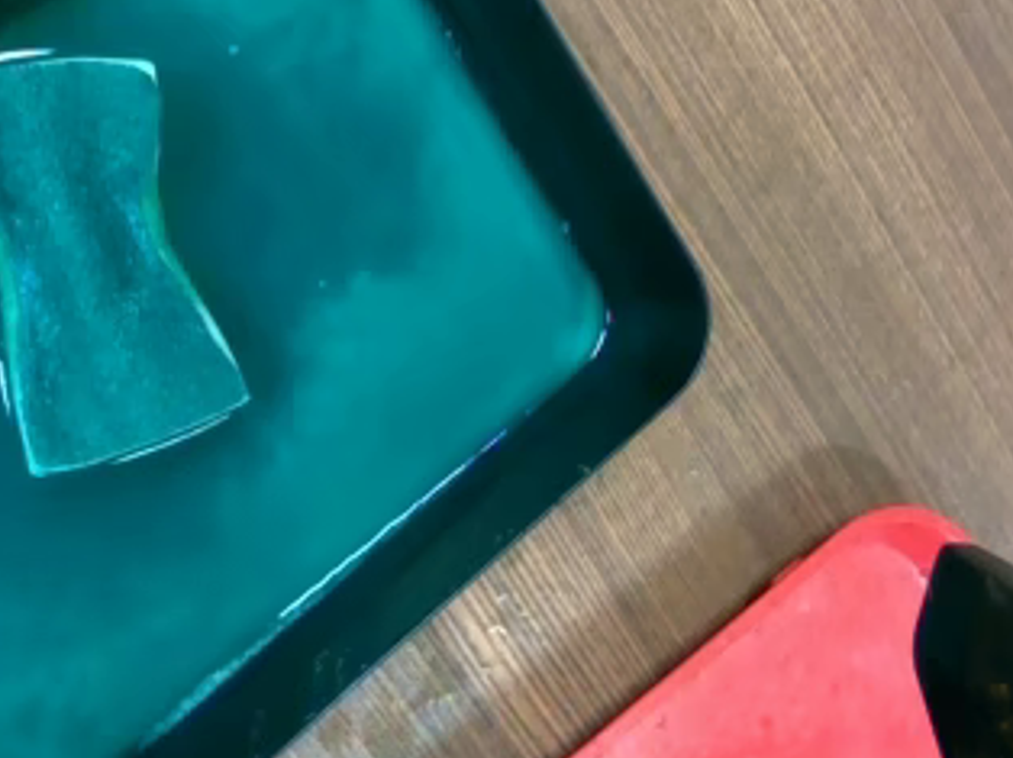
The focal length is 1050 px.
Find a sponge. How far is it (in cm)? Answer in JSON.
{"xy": [33, 130], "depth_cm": 23.2}
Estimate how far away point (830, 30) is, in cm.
36.3
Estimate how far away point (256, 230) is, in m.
0.28
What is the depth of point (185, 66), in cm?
27.4
